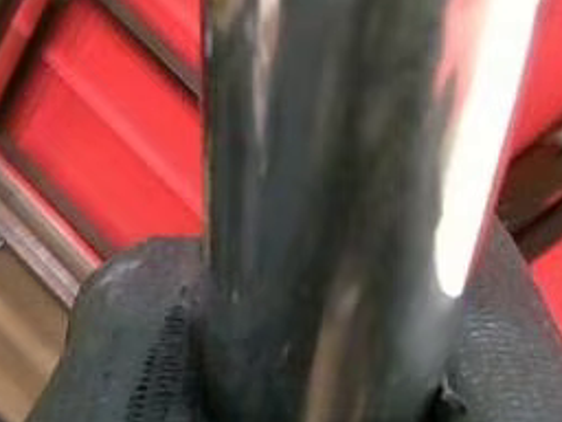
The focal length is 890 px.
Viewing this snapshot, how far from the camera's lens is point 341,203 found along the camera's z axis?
6.5cm

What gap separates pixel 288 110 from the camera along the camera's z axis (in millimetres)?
64

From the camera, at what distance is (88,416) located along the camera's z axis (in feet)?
0.20

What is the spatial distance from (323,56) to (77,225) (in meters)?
0.78

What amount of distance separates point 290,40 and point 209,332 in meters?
0.02

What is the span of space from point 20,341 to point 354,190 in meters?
0.94

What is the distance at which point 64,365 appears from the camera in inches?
2.71

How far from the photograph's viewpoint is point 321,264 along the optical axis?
0.07 metres

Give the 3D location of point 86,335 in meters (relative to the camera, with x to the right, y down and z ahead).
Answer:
(-0.015, 0.010, 0.070)

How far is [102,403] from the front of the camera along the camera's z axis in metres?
0.06

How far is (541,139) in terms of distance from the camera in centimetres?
56.0

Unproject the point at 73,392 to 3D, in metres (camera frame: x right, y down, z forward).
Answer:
(-0.015, 0.013, 0.065)

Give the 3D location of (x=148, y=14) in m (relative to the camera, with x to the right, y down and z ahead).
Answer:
(-0.104, -0.153, 0.687)

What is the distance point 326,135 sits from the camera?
64 mm

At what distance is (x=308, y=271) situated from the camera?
0.06 metres
